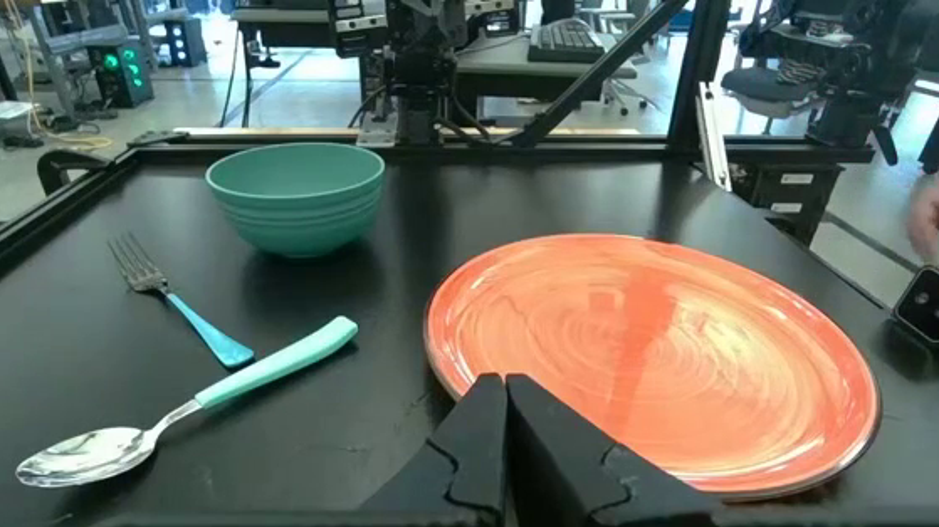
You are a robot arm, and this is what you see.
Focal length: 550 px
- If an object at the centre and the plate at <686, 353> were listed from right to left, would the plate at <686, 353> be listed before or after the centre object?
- before
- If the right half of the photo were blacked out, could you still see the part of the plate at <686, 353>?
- no
